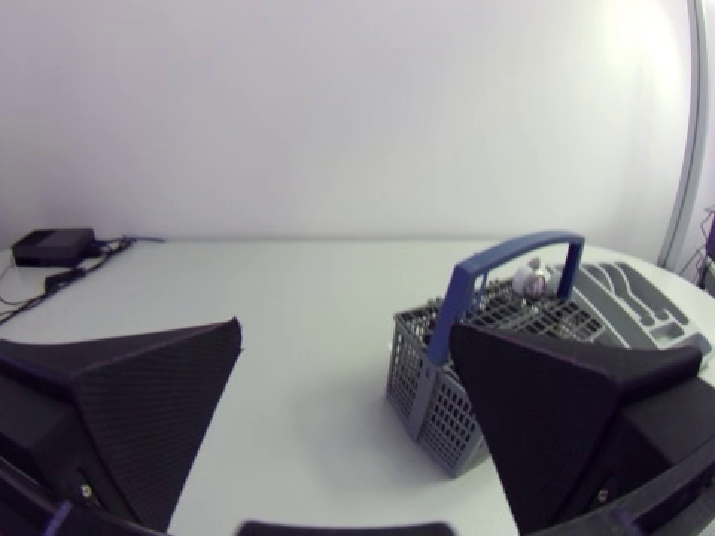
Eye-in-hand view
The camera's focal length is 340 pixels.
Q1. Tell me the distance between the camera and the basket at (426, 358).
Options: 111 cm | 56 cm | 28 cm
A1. 28 cm

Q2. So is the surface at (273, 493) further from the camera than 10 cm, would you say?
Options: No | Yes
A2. Yes

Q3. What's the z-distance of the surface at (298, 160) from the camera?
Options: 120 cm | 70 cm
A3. 70 cm

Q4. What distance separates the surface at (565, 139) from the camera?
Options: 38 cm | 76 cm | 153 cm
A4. 76 cm

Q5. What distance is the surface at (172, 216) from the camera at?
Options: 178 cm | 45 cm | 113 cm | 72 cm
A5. 72 cm

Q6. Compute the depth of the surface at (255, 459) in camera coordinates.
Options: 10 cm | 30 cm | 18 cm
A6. 30 cm

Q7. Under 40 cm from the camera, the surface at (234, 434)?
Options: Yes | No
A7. Yes

